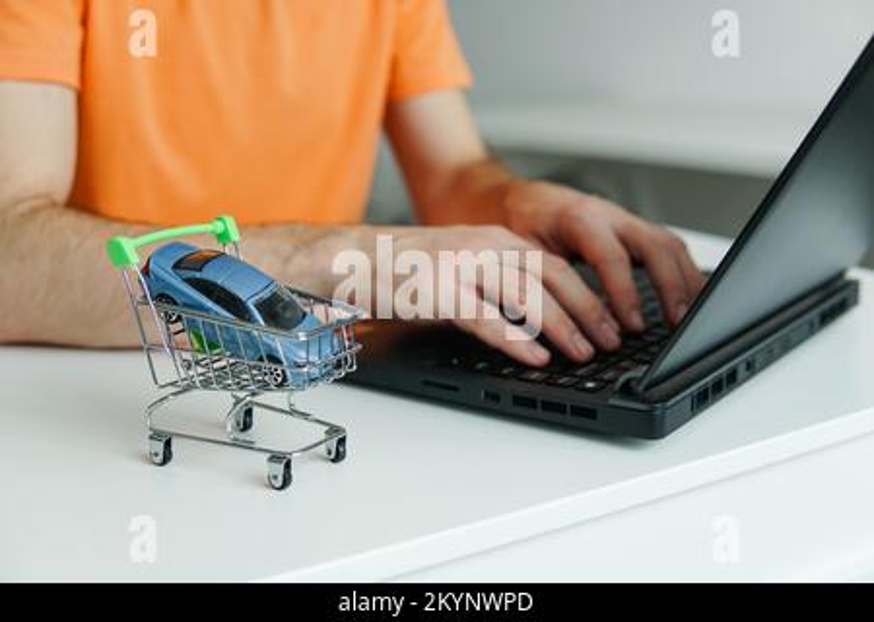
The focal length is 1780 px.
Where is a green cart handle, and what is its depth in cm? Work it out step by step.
Location: (131, 243)
Edges: (107, 253), (235, 226)
Size in the image = sqrt((235 - 107)**2 + (253 - 226)**2) = 131 px
Real size ~ 6.0 cm
Depth = focal length * real size / size in the image = 1780 * 6.0 / 131 = 81.5 cm
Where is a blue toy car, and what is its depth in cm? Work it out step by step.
Location: (239, 306)
Edges: (150, 257), (331, 370)
Size in the image = sqrt((331 - 150)**2 + (370 - 257)**2) = 213 px
Real size ~ 9.7 cm
Depth = focal length * real size / size in the image = 1780 * 9.7 / 213 = 81.1 cm
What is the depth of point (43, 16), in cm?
121.6
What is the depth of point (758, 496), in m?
0.870
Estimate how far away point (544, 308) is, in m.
0.979
